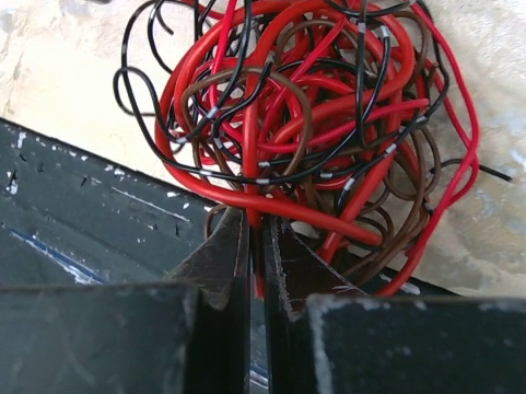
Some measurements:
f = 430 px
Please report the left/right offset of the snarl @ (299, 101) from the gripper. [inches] right 0.4
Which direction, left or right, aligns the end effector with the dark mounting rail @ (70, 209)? left
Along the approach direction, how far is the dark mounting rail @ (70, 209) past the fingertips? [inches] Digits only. 1.7
